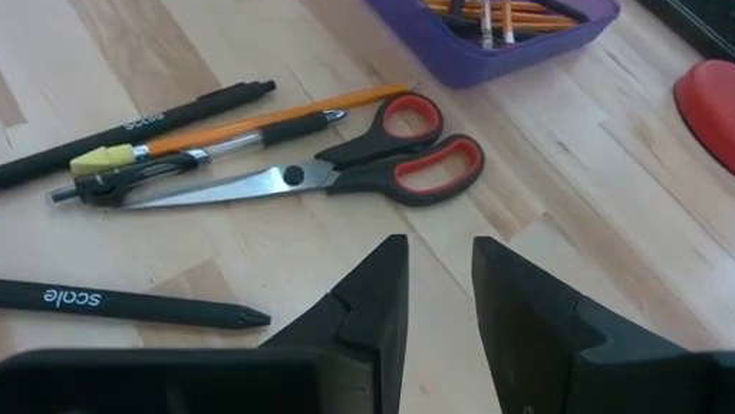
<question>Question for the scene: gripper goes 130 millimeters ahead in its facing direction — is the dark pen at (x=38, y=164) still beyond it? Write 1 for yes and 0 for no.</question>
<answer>0</answer>
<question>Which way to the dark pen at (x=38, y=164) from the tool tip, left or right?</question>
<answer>left</answer>
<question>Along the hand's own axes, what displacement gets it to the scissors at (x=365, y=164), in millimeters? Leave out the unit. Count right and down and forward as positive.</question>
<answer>(-30, 31, 149)</answer>
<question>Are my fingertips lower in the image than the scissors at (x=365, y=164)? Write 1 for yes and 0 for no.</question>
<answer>1</answer>
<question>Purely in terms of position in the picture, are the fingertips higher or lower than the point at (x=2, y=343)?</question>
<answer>higher</answer>
